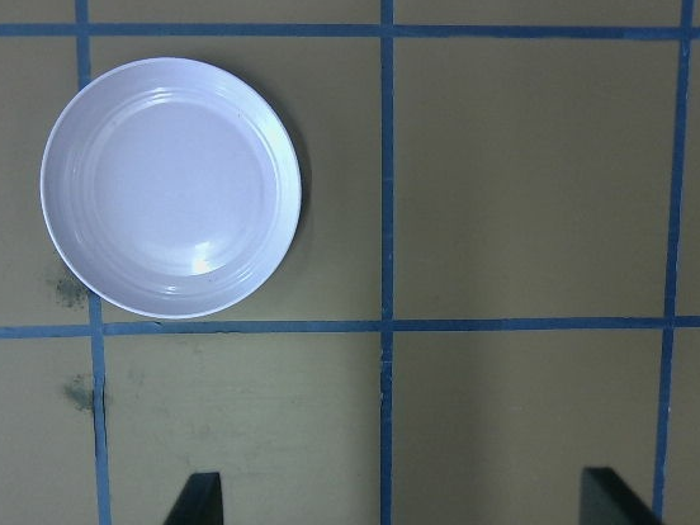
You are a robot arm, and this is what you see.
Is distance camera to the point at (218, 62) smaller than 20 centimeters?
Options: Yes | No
No
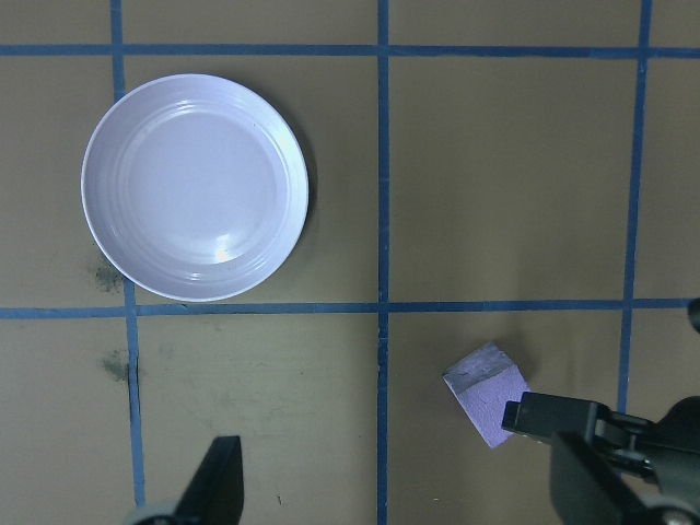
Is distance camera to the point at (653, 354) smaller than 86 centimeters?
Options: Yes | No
Yes
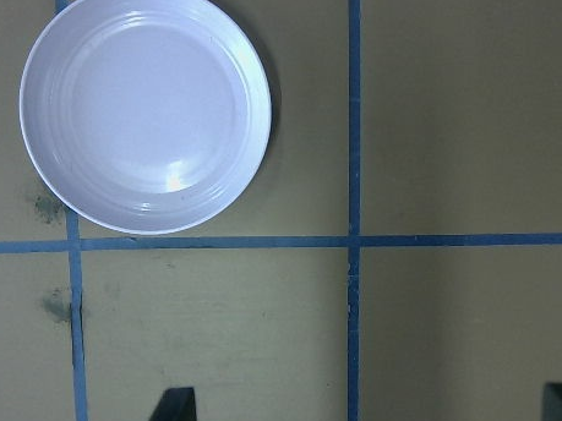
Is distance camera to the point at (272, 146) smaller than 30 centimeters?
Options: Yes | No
No
